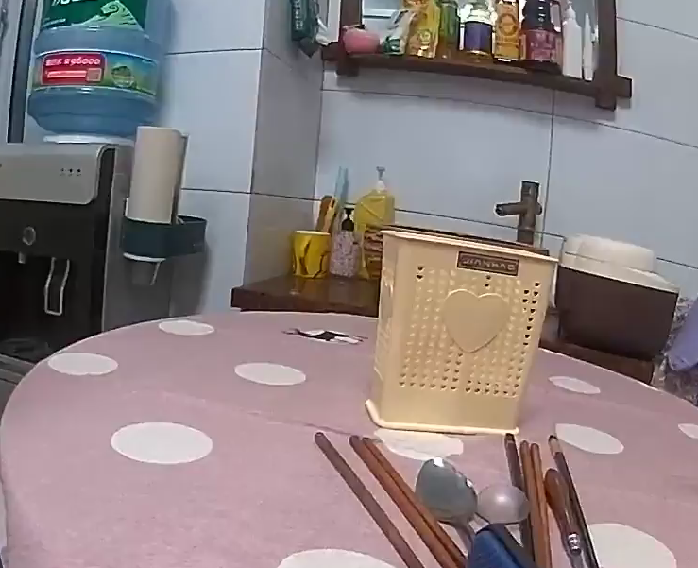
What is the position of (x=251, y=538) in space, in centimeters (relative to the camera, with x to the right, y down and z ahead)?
(-4.7, 12.9, 27.3)

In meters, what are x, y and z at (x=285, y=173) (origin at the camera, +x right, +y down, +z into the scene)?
(-0.137, -0.252, 1.297)

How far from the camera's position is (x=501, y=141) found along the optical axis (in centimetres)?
138.2

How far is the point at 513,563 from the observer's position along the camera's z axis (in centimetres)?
9.4

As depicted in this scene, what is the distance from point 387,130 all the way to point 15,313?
3.200 ft

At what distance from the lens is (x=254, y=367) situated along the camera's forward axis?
581 mm

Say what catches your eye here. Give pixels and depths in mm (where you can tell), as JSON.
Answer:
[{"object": "water dispenser", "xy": [54, 245]}, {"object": "cream perforated utensil holder", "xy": [460, 339], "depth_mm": 457}]

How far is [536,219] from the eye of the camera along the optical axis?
1.381 meters

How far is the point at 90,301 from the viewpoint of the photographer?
91.9 cm

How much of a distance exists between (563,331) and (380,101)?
76.5 centimetres

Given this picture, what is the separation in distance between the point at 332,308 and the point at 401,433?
59.4 centimetres

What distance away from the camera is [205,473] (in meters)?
0.336

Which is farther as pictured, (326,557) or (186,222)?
(186,222)

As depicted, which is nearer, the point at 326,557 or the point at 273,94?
the point at 326,557

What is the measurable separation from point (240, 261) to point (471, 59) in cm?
73.2

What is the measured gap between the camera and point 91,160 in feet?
2.867

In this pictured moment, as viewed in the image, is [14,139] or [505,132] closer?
[14,139]

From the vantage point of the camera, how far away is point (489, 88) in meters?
1.374
